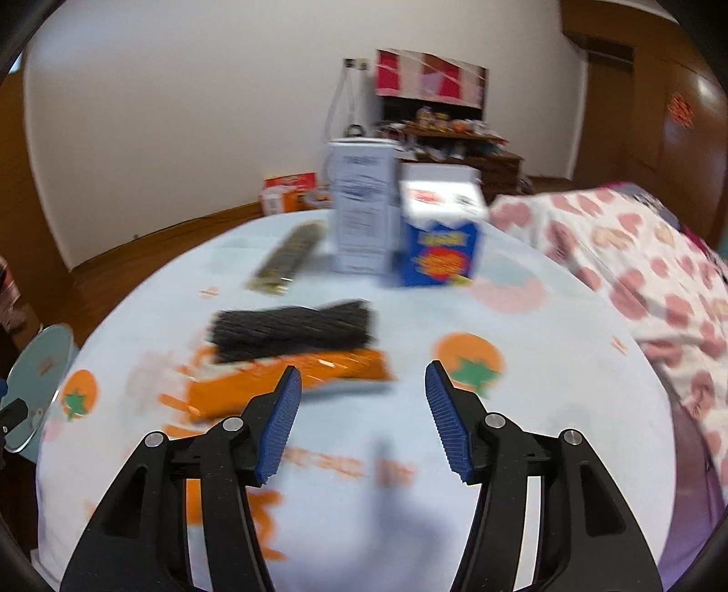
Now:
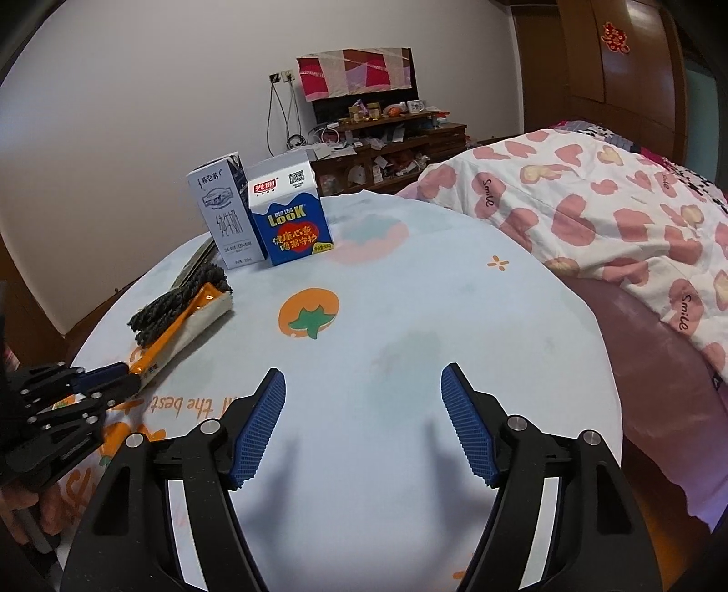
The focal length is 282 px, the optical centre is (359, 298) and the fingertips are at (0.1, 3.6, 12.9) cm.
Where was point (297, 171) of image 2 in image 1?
[465, 193]
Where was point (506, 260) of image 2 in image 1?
[625, 345]
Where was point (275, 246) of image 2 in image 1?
[411, 265]
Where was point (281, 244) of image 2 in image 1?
[419, 265]
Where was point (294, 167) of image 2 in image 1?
[458, 186]
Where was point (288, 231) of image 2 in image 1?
[436, 254]
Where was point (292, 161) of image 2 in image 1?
[455, 178]
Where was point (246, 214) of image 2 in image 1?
[391, 219]
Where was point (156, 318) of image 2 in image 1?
[267, 341]
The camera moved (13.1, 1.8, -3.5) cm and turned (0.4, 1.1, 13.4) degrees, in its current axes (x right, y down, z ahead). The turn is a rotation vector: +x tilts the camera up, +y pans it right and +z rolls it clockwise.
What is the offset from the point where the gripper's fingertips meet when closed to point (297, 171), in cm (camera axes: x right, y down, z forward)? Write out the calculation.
In image 1: (465, 193)
Lens distortion: too large to triangulate
Depth by eye ≈ 26.7 cm
Right of the camera ≈ -6.5 cm
Down from the camera ≈ -13.2 cm
From the fingertips = (right, down, depth) - fingertips = (-6.5, -13.2, 26.7) - (0.1, 3.6, 12.9) = (-6.6, -16.8, 13.8) cm
Between the fingers? no
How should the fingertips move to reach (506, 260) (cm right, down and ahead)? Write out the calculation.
In image 1: (625, 345)
Lens distortion: too large to triangulate
Depth by eye ≈ 22.2 cm
Right of the camera ≈ 12.9 cm
Down from the camera ≈ -3.3 cm
From the fingertips = (right, down, depth) - fingertips = (12.9, -3.3, 22.2) - (0.1, 3.6, 12.9) = (12.8, -6.9, 9.3) cm
Between the fingers? no
